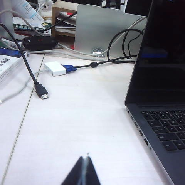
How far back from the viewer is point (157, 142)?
29.3 cm

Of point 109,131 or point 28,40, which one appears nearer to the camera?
point 109,131

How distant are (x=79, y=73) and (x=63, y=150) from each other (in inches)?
10.96

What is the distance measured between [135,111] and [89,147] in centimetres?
12.9

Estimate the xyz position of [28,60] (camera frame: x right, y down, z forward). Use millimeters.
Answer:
(-190, -98, 540)

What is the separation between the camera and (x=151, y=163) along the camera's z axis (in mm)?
271

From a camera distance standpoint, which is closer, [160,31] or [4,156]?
[4,156]

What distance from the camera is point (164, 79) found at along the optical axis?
1.197ft

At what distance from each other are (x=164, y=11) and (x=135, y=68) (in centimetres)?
10.7

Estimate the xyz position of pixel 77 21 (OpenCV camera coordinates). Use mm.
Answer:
(-49, -237, 589)

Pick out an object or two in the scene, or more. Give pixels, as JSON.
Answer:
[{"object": "black HDMI cable", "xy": [41, 91]}]

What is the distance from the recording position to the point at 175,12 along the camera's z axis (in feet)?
0.93

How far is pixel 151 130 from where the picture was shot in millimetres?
315

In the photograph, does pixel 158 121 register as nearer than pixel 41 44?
Yes

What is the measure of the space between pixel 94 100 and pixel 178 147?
0.634 feet

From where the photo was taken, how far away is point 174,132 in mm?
319

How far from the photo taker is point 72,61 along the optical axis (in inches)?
22.62

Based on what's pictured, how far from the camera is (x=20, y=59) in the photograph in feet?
1.62
